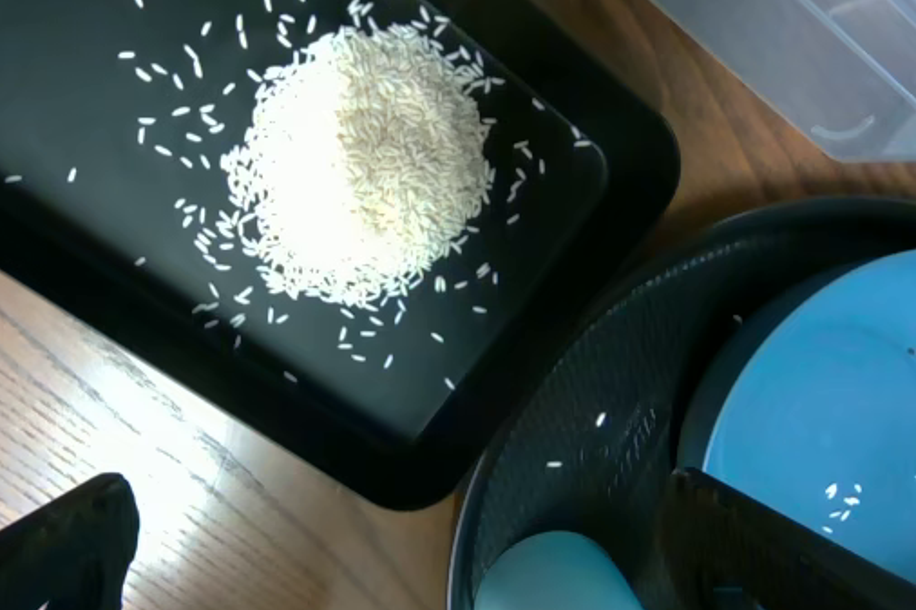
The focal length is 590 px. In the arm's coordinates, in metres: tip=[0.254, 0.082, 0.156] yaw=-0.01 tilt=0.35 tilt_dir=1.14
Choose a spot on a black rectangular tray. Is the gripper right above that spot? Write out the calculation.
Black rectangular tray: at (391, 435)
Going straight down, the gripper lands at: (340, 321)
Gap right in the picture ≈ 0.024 m
Gap up in the picture ≈ -0.053 m
Picture right, in the arm's axes = (cos(yaw), sin(yaw)) = (cos(-0.01), sin(-0.01)) = (1.000, -0.010)
Picture up, in the arm's axes = (-sin(yaw), cos(yaw)) = (0.010, 1.000)
Move = gap right × picture right + gap up × picture up = 0.024 × (1.000, -0.010) + (-0.053) × (0.010, 1.000) = (0.023, -0.053) m
Goal = tip + move = (0.254, 0.082) + (0.023, -0.053) = (0.277, 0.029) m
Length of the move = √(0.023² + (-0.053)²) = 0.058 m
Lined up (within 0.02 m)? 0.058 ≥ 0.02, so no
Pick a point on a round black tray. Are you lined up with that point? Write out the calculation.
Round black tray: at (625, 375)
Going straight down, the gripper lands at: (340, 321)
Gap right in the picture ≈ 0.133 m
Gap up in the picture ≈ -0.028 m
Picture right, in the arm's axes = (cos(yaw), sin(yaw)) = (cos(-0.01), sin(-0.01)) = (1.000, -0.010)
Picture up, in the arm's axes = (-sin(yaw), cos(yaw)) = (0.010, 1.000)
Move = gap right × picture right + gap up × picture up = 0.133 × (1.000, -0.010) + (-0.028) × (0.010, 1.000) = (0.133, -0.029) m
Goal = tip + move = (0.254, 0.082) + (0.133, -0.029) = (0.387, 0.053) m
Length of the move = √(0.133² + (-0.029)²) = 0.136 m
Lined up (within 0.02 m)? 0.136 ≥ 0.02, so no
